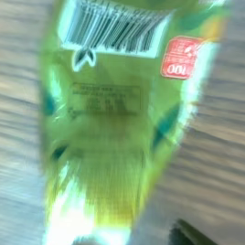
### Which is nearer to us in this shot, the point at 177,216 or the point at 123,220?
the point at 123,220

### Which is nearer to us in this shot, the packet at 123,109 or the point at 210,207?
the packet at 123,109

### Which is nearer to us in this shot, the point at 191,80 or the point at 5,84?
the point at 191,80

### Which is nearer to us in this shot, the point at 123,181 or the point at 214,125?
the point at 123,181

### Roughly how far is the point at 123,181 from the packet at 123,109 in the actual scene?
2.7 cm

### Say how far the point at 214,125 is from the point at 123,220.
6.7 cm

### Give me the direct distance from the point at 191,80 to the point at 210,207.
8.4 cm

